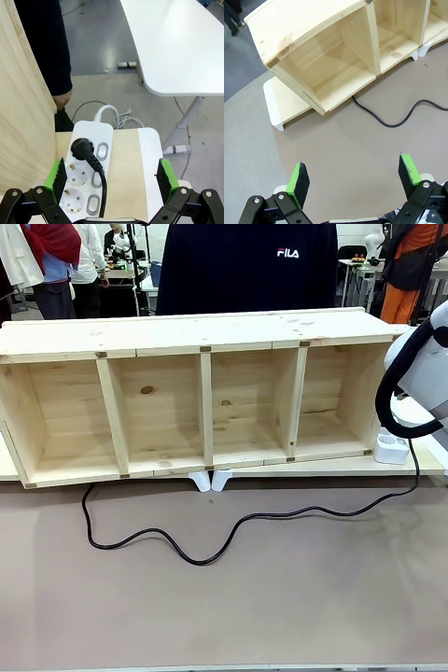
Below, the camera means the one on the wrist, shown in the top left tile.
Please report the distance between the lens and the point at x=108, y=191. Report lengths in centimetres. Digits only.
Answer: 26.1
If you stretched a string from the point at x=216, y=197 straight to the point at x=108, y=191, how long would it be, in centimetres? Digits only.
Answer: 21.1
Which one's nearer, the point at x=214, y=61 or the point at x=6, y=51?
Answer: point at x=6, y=51
